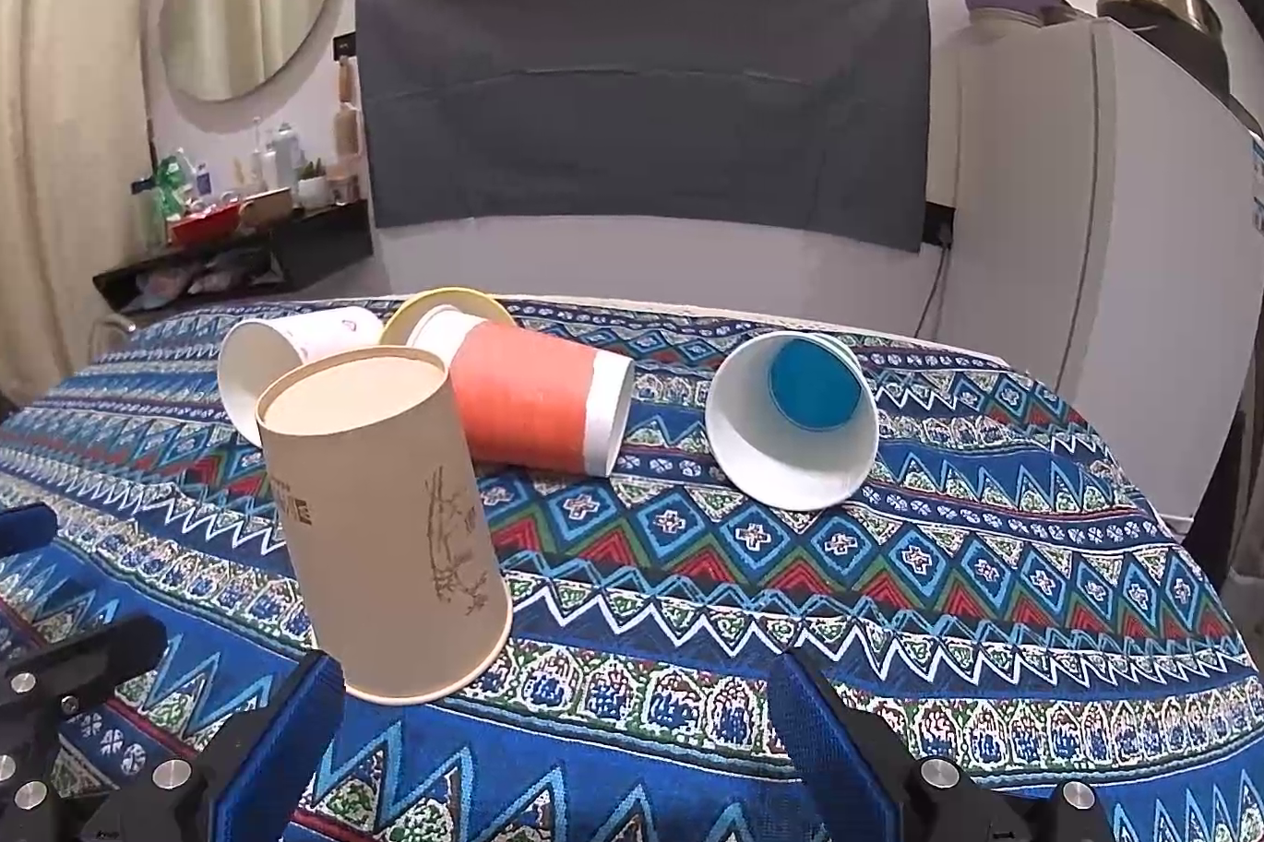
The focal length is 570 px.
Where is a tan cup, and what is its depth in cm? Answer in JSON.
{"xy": [377, 501], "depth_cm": 12.6}
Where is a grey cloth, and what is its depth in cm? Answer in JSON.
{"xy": [746, 85], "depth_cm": 79.2}
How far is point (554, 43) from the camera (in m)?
0.819
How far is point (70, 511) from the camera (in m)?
0.245
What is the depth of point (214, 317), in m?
0.534
